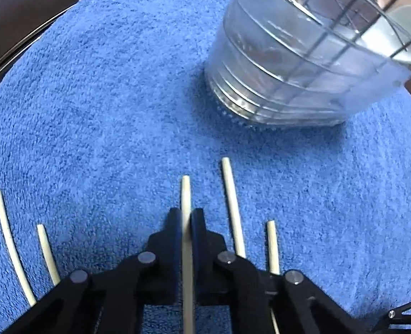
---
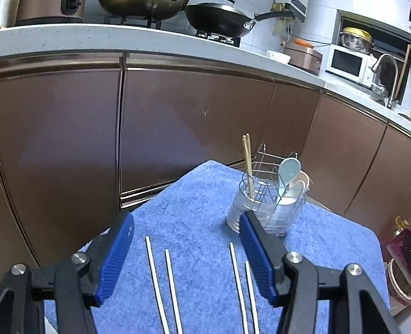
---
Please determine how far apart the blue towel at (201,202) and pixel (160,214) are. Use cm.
Approx. 10.3 cm.
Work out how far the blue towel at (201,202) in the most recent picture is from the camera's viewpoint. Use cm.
Approx. 49.3 cm.
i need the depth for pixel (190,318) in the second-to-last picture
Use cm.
Approx. 10.7 cm.
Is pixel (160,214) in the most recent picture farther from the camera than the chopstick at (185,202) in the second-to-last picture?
Yes.
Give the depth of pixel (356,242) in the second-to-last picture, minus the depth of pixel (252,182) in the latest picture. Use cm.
-24.8 cm.
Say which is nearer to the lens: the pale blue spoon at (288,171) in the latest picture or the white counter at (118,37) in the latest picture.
The white counter.
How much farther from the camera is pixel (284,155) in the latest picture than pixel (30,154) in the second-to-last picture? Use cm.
101.7 cm.
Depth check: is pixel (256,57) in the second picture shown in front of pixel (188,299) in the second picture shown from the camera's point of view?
No.
